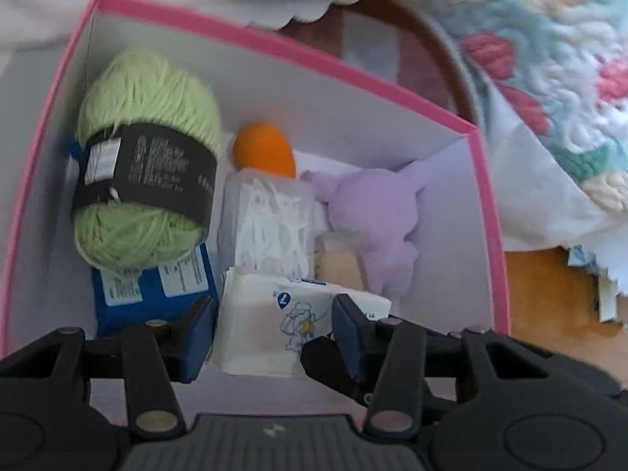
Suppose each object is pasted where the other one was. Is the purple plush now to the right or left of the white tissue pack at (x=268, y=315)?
left
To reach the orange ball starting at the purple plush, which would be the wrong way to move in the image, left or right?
right
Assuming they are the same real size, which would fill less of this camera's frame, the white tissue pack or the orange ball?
the orange ball
